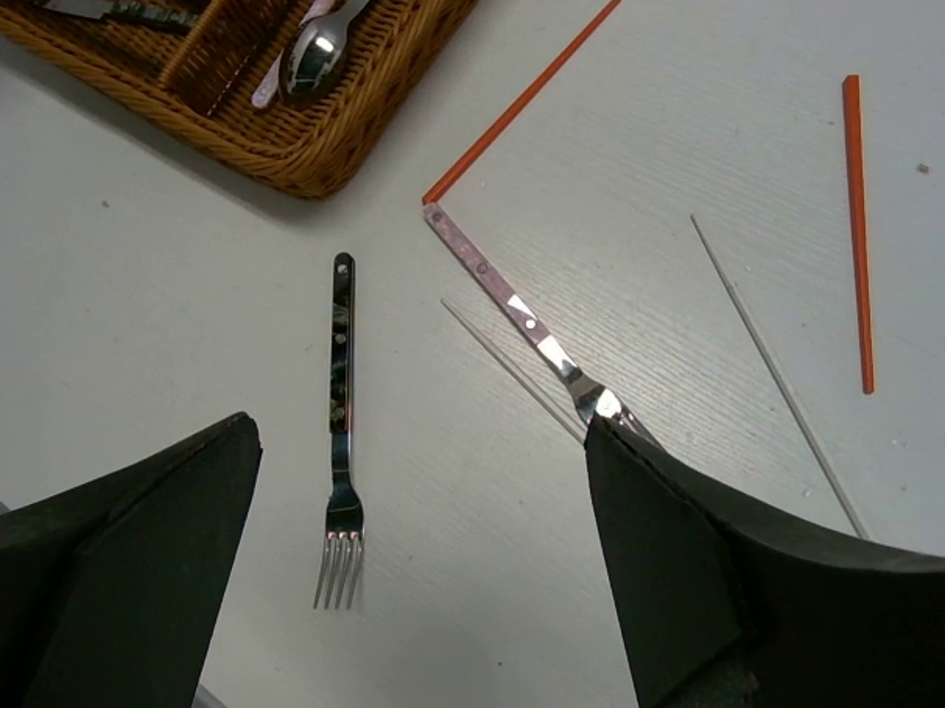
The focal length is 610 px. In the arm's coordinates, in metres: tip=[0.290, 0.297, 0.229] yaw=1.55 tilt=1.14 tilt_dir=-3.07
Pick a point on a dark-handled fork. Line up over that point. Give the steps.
Dark-handled fork: pixel (344, 512)
Going straight down, the gripper lands at: (506, 478)
Error right in the image ≈ -0.097 m
Error up in the image ≈ -0.020 m
Image right, in the arm's axes = (cos(yaw), sin(yaw)) = (cos(1.55), sin(1.55)) = (0.021, 1.000)
Image up, in the arm's axes = (-sin(yaw), cos(yaw)) = (-1.000, 0.021)
Move = error right × image right + error up × image up = -0.097 × (0.021, 1.000) + (-0.020) × (-1.000, 0.021) = (0.018, -0.097) m
New position = tip + move = (0.290, 0.297) + (0.018, -0.097) = (0.308, 0.200) m
Length of the move = √(0.018² + (-0.097)²) = 0.099 m
Lined up already (within 0.02 m)? 0.099 ≥ 0.02, so no
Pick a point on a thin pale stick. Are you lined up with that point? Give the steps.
Thin pale stick: pixel (786, 392)
Going straight down, the gripper lands at: (506, 478)
Error right in the image ≈ 0.154 m
Error up in the image ≈ 0.046 m
Image right, in the arm's axes = (cos(yaw), sin(yaw)) = (cos(1.55), sin(1.55)) = (0.021, 1.000)
Image up, in the arm's axes = (-sin(yaw), cos(yaw)) = (-1.000, 0.021)
Move = error right × image right + error up × image up = 0.154 × (0.021, 1.000) + 0.046 × (-1.000, 0.021) = (-0.043, 0.155) m
New position = tip + move = (0.290, 0.297) + (-0.043, 0.155) = (0.247, 0.452) m
Length of the move = √((-0.043)² + 0.155²) = 0.161 m
Lined up (within 0.02 m)? 0.161 ≥ 0.02, so no
